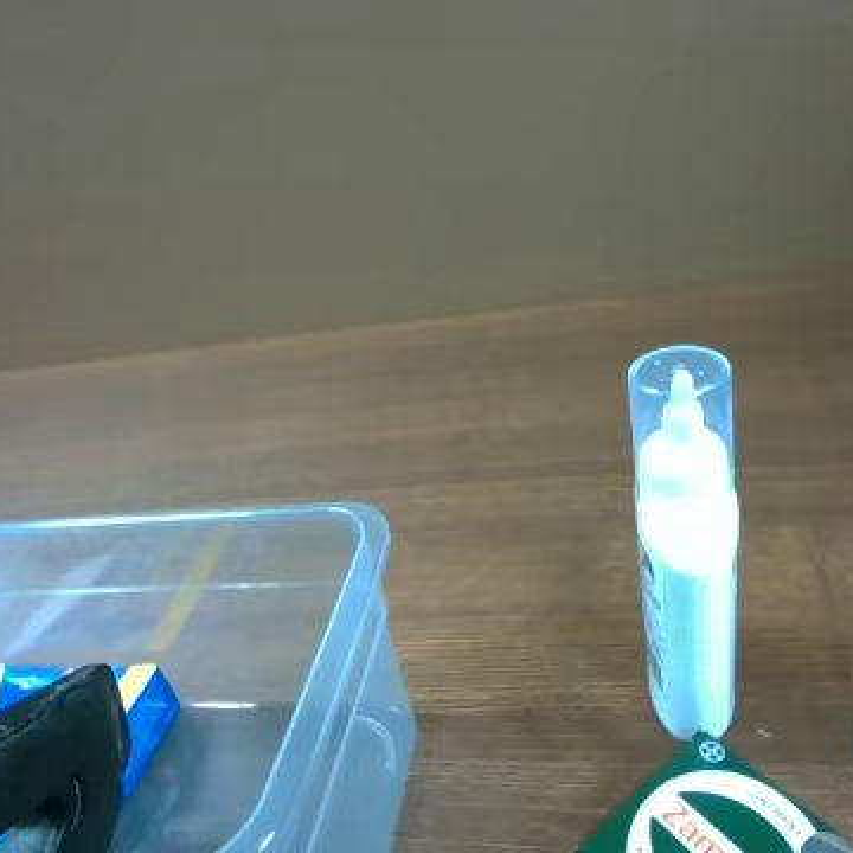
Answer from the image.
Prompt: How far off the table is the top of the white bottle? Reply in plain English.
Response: Its top is 5.5 inches up.

